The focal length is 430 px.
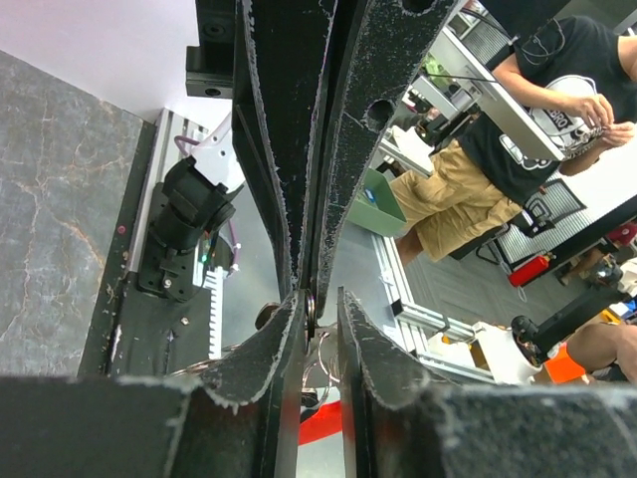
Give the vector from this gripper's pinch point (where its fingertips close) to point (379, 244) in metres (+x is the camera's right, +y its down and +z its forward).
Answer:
(0.142, -0.006, 0.855)

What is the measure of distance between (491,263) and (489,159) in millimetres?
2606

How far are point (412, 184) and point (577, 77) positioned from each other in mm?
658

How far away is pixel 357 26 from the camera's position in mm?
100

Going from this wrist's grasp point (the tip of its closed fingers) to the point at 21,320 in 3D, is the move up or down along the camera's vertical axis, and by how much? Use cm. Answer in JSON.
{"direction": "down", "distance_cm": 6.2}

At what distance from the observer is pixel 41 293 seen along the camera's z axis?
0.456 meters

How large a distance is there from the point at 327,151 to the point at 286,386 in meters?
0.070

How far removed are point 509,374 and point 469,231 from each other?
2.894ft

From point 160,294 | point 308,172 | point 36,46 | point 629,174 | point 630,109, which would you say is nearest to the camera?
point 308,172

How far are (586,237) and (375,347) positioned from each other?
14.540 feet

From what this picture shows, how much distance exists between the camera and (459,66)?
0.891 meters

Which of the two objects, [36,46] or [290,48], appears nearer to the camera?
[290,48]

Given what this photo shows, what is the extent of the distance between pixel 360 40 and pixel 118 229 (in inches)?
21.26

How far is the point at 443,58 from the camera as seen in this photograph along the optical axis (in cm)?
91.0

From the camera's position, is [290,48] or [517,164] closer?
[290,48]

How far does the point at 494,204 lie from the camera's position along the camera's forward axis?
1656mm

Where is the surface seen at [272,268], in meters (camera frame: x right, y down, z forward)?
(-0.077, 0.049, 0.716)

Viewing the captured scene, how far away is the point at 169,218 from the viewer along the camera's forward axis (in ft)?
1.834

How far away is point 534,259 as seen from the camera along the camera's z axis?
12.796ft

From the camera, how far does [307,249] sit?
142 millimetres

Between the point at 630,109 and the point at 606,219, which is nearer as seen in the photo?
the point at 630,109

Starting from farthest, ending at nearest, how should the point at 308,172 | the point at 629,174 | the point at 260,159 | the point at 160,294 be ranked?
the point at 629,174
the point at 160,294
the point at 260,159
the point at 308,172

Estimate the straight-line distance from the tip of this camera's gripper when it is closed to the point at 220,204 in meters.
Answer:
0.395

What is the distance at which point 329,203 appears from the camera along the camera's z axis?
0.442ft

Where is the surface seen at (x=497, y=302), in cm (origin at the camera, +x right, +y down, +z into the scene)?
(142.1, 50.3, 338.9)

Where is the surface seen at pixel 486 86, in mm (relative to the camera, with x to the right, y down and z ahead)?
(346, -316, 878)

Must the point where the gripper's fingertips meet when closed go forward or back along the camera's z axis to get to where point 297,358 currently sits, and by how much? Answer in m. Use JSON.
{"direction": "back", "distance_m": 0.043}
